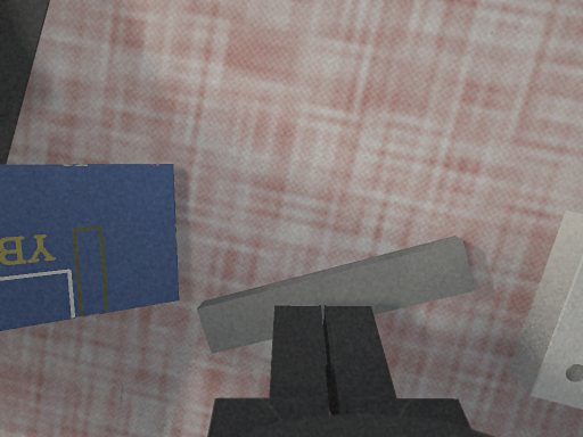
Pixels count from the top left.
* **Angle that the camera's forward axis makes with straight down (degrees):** 10
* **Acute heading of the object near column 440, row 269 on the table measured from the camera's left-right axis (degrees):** 17
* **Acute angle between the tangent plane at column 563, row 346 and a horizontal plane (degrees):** 0
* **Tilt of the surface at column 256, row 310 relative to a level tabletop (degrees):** 0
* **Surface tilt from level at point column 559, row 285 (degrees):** 90
